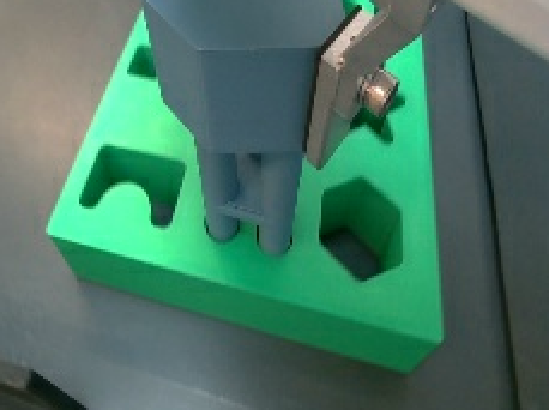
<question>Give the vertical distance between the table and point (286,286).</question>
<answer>approximately 2.0 inches</answer>
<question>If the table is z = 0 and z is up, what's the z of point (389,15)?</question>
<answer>approximately 7.2 inches</answer>
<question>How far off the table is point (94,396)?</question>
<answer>approximately 0.0 inches</answer>
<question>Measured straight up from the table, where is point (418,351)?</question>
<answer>approximately 1.5 inches</answer>
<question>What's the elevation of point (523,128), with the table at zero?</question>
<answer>approximately 1.0 inches</answer>
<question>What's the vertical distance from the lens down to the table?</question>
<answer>approximately 9.8 inches</answer>
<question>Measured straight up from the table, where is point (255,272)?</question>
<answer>approximately 2.0 inches</answer>
